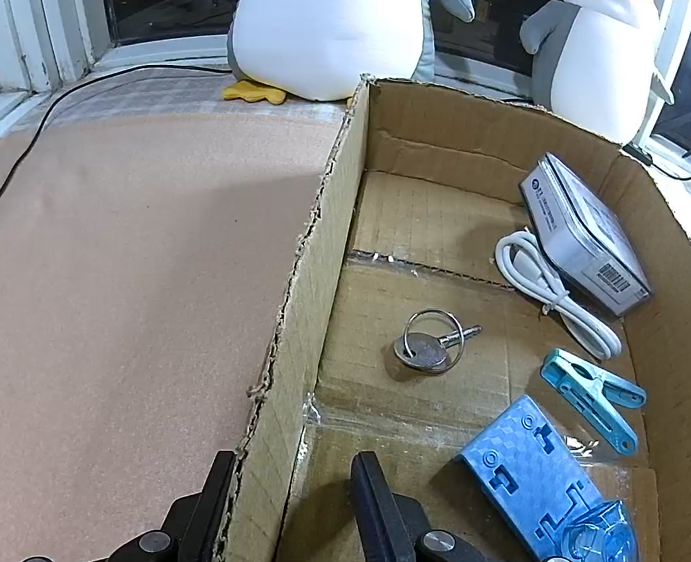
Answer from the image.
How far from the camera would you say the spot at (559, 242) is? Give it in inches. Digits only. 6.5
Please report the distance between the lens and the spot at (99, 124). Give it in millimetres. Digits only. 294
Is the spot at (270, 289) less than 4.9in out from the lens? No
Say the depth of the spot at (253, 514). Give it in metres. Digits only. 0.076
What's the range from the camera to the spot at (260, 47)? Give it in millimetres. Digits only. 295
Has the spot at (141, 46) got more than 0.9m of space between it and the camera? No
